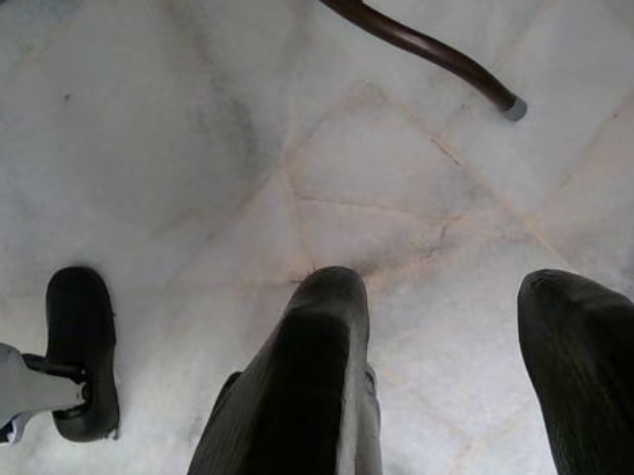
pixel [235, 217] camera range: 0.649 meters
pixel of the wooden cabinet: not in this picture
pixel [27, 409] camera depth: 0.540 meters
floor tiles visible: yes
